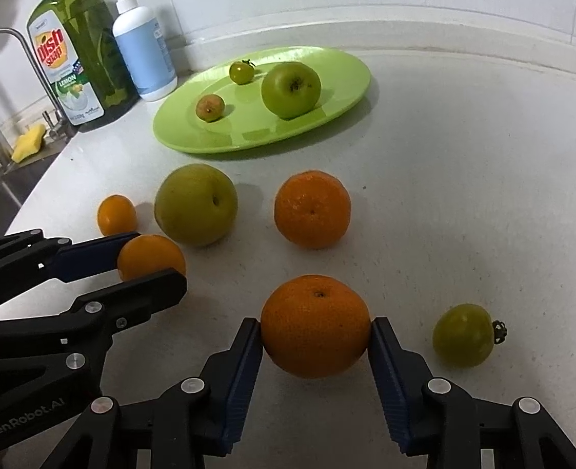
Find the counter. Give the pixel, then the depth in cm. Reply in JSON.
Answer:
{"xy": [541, 216], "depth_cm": 16.0}

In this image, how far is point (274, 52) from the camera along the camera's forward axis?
0.355 m

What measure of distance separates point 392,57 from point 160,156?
0.297 m

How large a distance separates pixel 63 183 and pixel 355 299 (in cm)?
36.6

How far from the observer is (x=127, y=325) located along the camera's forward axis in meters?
0.116

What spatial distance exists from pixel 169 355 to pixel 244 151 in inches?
6.64

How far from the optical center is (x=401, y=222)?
0.180 meters

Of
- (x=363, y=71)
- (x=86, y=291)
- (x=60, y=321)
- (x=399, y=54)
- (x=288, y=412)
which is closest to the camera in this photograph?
(x=60, y=321)

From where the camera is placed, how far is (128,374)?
15.1cm

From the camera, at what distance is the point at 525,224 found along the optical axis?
0.525 feet

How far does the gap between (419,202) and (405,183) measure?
0.061ft

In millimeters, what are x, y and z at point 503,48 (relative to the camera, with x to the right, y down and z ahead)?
(293, -265, 309)

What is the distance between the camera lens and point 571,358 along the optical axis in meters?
0.104

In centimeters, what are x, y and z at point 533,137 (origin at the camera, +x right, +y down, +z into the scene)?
(21.5, -8.8, 20.9)

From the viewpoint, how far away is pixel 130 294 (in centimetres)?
12.1

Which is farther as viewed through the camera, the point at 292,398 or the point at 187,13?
the point at 187,13

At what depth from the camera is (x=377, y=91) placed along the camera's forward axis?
284 mm

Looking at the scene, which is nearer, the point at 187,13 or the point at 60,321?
the point at 60,321
